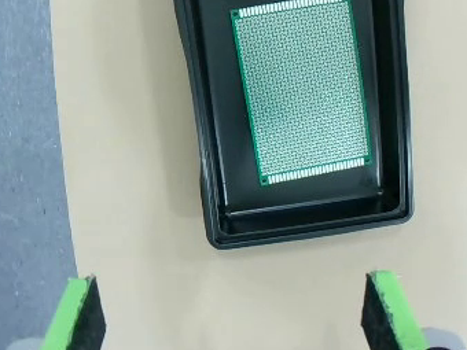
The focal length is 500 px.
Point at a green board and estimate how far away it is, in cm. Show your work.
Location: (294, 44)
Endpoints: (289, 0), (318, 173)
Apparent size = sqrt((318 - 289)**2 + (173 - 0)**2) = 175 px
Real size ~ 11.9 cm
Depth = focal length * real size / apparent size = 500 * 11.9 / 175 = 34.0 cm
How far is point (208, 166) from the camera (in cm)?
30.7
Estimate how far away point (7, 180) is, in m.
1.23
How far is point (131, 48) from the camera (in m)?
0.32
